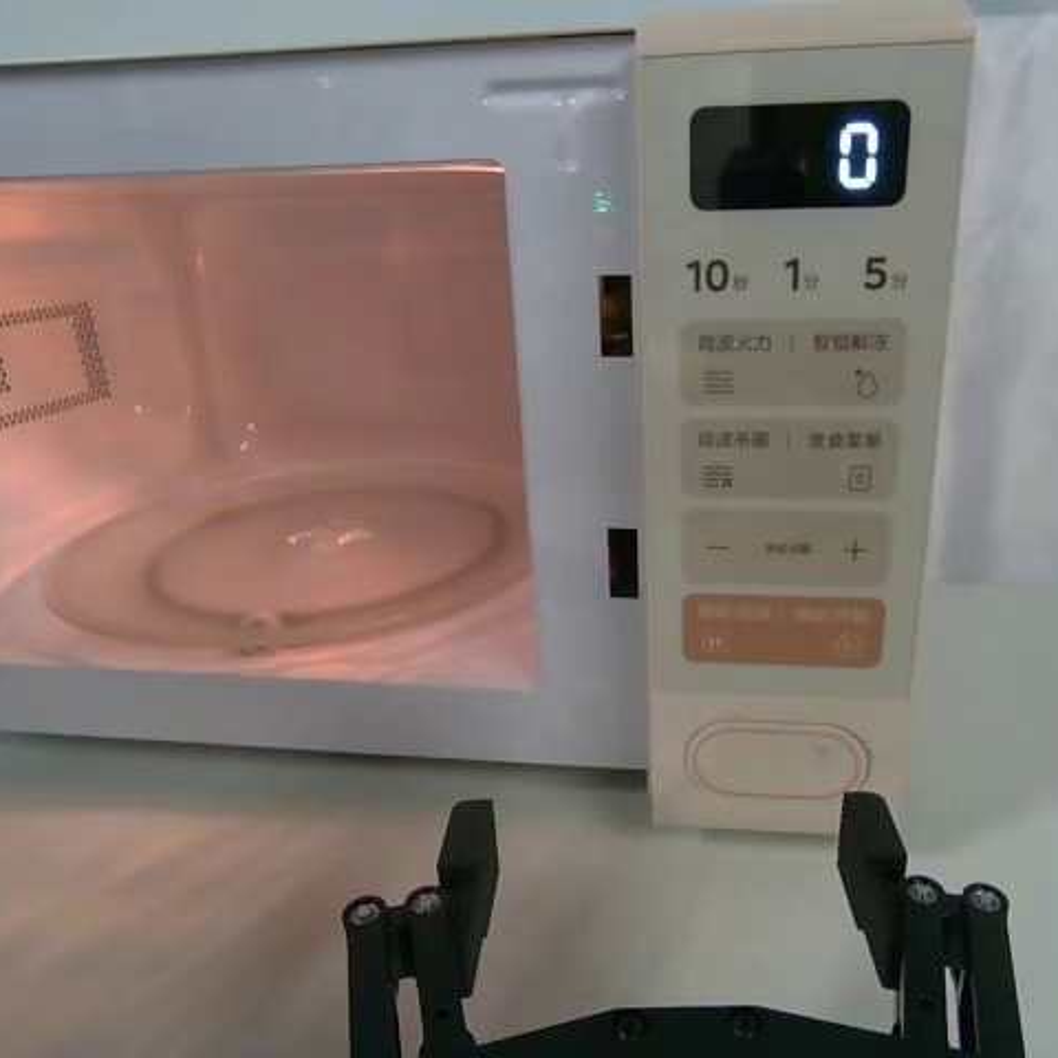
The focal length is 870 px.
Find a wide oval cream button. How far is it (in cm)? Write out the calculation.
Pixel: (739, 759)
Endpoints: (684, 755), (869, 763)
Apparent size = sqrt((869 - 684)^2 + (763 - 755)^2) = 185 px
Real size: about 5.8 cm
Depth = focal length * real size / apparent size = 870 * 5.8 / 185 = 27.3 cm
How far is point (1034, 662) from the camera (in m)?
0.41
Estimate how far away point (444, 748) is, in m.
0.32
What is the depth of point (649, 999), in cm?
24.3
